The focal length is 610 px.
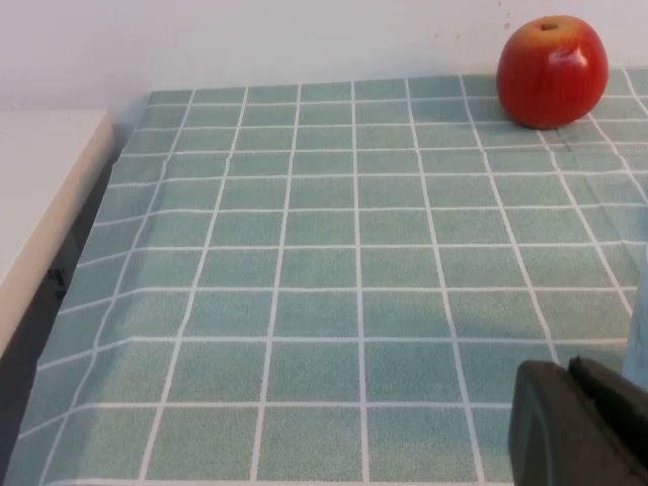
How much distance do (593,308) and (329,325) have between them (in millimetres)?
143

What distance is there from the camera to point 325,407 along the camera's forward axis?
0.948ft

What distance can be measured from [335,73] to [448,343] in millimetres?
330

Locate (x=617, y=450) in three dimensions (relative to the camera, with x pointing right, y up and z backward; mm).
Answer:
(39, -27, -83)

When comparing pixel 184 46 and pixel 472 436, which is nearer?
pixel 472 436

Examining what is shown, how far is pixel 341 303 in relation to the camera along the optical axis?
1.123 ft

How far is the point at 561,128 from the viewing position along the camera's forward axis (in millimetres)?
487

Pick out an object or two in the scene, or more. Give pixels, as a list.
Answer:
- cup (638,324)

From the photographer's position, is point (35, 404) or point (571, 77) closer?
point (35, 404)

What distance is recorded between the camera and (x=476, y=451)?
269mm

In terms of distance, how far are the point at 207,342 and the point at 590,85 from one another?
1.096 ft

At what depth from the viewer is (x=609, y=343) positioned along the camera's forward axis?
314 mm

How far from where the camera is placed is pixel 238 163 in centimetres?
46.5

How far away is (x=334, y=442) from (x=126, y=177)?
27.3 cm

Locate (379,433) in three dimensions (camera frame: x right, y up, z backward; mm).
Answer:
(24, -83, -277)

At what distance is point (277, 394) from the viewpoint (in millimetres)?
296

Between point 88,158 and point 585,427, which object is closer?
point 585,427

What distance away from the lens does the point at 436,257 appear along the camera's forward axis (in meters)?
0.37
